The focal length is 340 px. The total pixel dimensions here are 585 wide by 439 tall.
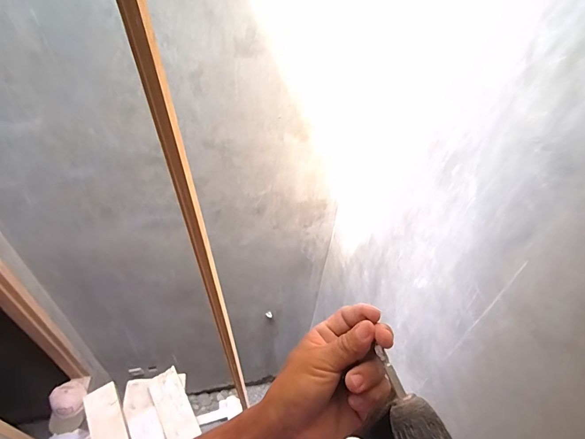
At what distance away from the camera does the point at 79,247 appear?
159.0cm

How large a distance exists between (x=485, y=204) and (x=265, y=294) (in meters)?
1.463

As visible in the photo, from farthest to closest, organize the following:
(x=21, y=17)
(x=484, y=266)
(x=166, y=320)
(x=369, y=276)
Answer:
(x=166, y=320)
(x=369, y=276)
(x=21, y=17)
(x=484, y=266)

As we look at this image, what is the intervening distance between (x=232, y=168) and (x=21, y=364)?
1.593 m

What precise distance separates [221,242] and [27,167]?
0.772 m

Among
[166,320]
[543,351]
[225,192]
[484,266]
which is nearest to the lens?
[543,351]

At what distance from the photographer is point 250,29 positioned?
1.004 metres

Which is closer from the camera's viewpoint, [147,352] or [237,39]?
[237,39]

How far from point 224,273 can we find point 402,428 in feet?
5.122

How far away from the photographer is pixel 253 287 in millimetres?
1879

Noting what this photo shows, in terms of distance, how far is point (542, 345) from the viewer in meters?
0.532

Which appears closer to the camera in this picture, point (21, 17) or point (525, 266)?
point (525, 266)

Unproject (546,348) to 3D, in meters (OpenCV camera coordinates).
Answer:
(0.394, 0.200, 0.524)

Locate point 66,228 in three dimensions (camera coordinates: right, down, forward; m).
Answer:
(-0.985, 0.039, 1.473)

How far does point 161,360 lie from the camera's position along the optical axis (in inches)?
89.16

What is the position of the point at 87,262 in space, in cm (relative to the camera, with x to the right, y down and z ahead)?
(-101.8, 21.2, 168.4)

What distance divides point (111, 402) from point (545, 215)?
5.196ft

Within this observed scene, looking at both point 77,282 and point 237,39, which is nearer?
point 237,39

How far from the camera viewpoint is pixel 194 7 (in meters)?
0.938

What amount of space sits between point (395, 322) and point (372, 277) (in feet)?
0.701

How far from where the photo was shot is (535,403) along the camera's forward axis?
54.9 cm

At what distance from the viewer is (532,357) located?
551mm

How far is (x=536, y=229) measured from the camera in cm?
53.4
